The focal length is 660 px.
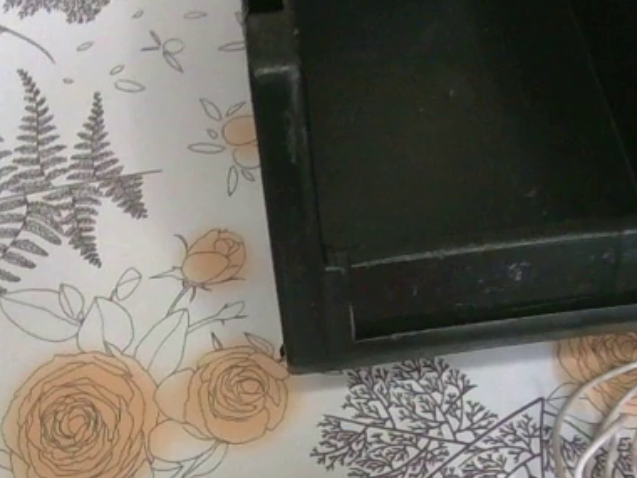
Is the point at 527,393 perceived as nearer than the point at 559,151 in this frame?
Yes

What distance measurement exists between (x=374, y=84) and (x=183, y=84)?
2.42 inches

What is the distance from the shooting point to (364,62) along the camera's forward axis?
0.216 meters

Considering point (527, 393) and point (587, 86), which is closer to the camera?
point (527, 393)

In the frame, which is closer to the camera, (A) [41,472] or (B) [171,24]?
(A) [41,472]

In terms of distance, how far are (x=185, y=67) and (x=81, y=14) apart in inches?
1.74

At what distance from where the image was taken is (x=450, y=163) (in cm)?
19.9

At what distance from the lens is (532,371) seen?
172 mm

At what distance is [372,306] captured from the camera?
0.459 ft

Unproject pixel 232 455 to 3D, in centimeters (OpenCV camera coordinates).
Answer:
(-2.2, 5.5, 16.1)

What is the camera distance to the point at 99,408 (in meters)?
0.166

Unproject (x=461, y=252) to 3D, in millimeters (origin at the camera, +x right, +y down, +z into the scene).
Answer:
(30, 3, 138)

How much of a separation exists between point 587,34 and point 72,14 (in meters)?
0.171

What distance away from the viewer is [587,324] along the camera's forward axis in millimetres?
147

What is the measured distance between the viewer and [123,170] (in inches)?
7.84

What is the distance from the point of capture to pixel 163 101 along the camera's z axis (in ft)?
0.694

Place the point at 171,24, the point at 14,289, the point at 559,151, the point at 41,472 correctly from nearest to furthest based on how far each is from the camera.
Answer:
the point at 41,472 < the point at 14,289 < the point at 559,151 < the point at 171,24

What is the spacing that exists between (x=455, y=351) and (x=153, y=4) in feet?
0.528

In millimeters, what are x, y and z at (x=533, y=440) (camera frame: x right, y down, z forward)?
(55, 51, 164)

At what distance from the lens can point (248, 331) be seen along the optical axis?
0.176 metres

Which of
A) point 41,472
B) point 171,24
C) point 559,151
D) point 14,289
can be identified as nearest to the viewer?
point 41,472

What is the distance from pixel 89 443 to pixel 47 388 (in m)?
0.019

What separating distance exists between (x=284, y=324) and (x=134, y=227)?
0.238 ft
